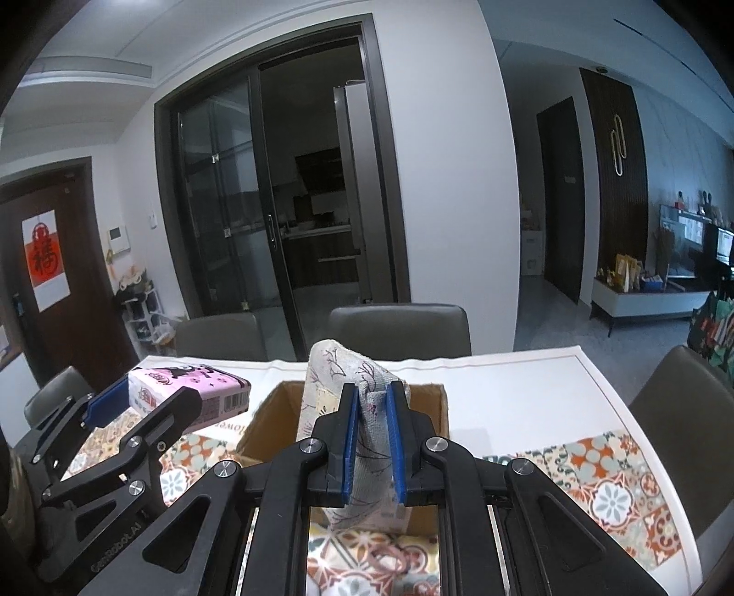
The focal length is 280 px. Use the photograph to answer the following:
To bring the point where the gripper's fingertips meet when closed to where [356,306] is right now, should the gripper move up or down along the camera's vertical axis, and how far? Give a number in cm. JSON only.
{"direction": "up", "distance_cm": 6.0}

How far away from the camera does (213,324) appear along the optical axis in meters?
0.789

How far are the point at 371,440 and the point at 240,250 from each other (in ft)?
5.763

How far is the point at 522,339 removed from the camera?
191.4cm

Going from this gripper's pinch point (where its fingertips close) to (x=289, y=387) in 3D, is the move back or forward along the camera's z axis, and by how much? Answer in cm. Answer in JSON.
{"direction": "forward", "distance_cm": 25.4}

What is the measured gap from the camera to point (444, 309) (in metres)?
0.663

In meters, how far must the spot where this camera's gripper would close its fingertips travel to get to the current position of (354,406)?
0.022

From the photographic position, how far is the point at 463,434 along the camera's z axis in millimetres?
429

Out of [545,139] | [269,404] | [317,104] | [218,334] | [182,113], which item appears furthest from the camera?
[317,104]

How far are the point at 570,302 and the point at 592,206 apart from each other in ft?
3.341

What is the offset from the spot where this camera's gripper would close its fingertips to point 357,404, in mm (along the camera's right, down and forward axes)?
(-7, 1, -14)

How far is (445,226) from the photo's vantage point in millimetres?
1270

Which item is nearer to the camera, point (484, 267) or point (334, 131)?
point (484, 267)

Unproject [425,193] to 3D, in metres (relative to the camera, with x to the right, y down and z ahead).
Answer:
(0.251, -0.571, 1.220)

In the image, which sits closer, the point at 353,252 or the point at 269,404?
the point at 269,404

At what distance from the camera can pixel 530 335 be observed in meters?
1.951

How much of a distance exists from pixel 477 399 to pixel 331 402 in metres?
0.443

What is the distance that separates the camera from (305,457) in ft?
0.245

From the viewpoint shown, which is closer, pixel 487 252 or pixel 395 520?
pixel 395 520

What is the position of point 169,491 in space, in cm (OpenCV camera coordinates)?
(-36.0, 31.2, 33.2)

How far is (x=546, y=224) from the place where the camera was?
9.274 ft

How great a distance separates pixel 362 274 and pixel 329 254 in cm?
179.4

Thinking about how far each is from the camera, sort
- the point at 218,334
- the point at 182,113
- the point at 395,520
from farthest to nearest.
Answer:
the point at 182,113 > the point at 218,334 > the point at 395,520

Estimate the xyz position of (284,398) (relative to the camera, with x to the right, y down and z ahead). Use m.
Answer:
(-0.125, 0.119, 0.380)

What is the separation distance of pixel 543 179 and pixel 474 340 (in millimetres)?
2601

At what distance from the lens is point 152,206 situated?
4.619 feet

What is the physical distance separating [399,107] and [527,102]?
2631 millimetres
